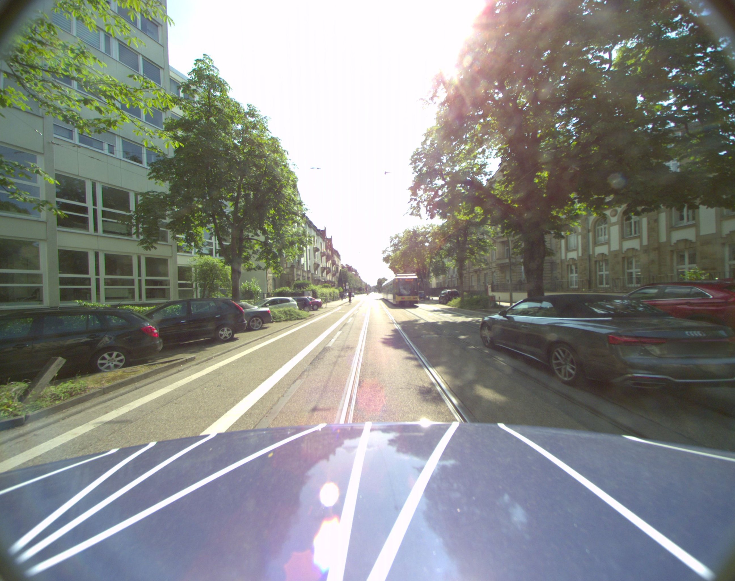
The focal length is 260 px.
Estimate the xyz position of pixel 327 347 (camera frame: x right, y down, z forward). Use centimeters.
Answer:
(-130, 171, 816)

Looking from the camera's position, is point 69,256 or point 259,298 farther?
point 259,298

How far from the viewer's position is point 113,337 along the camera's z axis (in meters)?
5.69

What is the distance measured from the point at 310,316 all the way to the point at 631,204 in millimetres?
16747

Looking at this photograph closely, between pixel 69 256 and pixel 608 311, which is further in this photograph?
pixel 69 256

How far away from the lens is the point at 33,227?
427 inches

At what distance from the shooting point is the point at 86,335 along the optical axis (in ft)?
20.4

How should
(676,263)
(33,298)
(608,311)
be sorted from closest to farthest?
(608,311), (33,298), (676,263)

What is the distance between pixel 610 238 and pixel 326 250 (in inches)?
2116

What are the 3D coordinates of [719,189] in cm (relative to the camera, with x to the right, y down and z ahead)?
(1023, -303, 753)

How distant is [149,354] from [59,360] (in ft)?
4.48

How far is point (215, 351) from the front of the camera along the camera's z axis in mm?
8202

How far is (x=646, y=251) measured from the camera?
58.5 feet

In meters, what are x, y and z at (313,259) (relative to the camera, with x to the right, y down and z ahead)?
(-11.92, -7.31, 55.72)

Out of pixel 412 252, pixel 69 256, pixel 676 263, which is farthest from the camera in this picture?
pixel 412 252

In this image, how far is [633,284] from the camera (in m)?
19.0

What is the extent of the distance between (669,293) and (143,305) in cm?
2345

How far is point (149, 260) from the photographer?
58.1 feet

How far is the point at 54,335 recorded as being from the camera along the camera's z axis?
5638 millimetres

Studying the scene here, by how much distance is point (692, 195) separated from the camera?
319 inches

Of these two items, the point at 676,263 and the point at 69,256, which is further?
the point at 676,263

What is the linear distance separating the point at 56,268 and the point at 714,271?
33086mm

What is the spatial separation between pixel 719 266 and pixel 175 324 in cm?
2617
